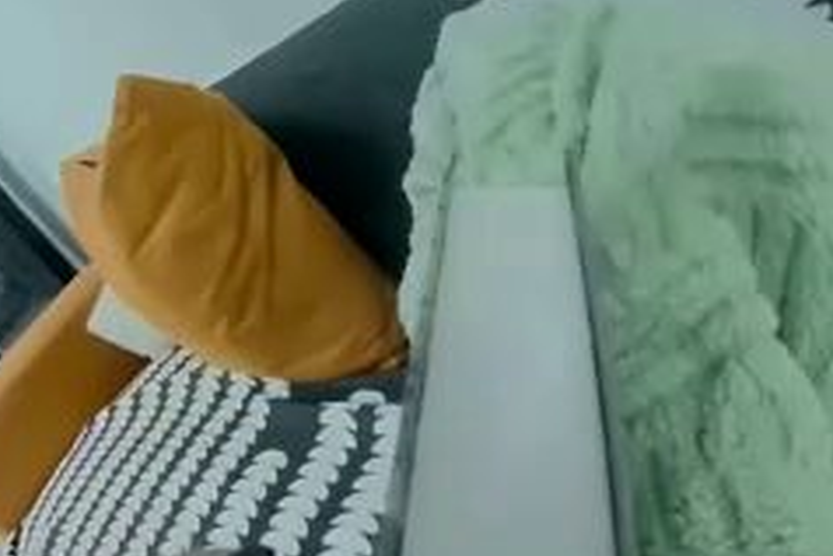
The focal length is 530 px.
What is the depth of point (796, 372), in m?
0.116
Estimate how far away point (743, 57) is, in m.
0.134
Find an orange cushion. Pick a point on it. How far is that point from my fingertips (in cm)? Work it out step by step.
Where the fingertips would meet: pixel (415, 552), depth ≈ 10.7 cm
Orange cushion: pixel (190, 211), depth ≈ 37.4 cm
Ahead = object depth - fingertip depth = 37.4 - 10.7 = 26.7 cm
Right of the fingertips ≈ -18.7 cm
Down from the fingertips ≈ -12.2 cm
Distance = √(ahead² + right² + down²) = √(26.7² + (-18.7)² + (-12.2)²) = 34.8 cm
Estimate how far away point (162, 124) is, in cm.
34.4
